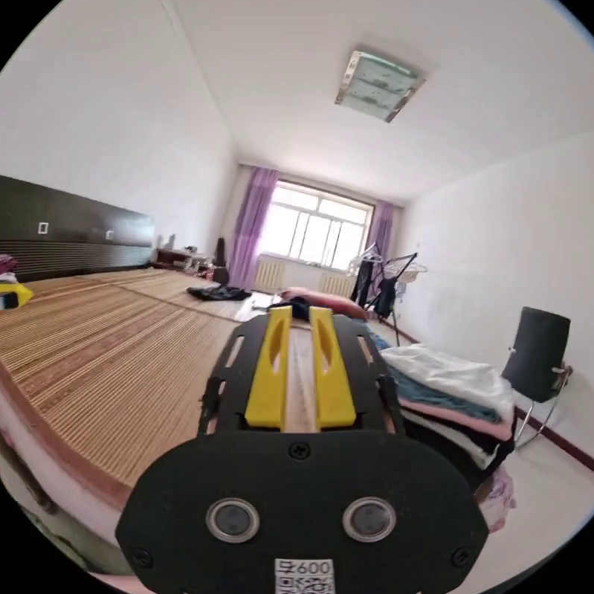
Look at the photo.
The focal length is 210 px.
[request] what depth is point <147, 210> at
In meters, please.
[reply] 2.34 m
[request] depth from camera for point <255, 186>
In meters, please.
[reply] 5.21 m
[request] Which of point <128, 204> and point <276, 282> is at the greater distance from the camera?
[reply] point <276, 282>
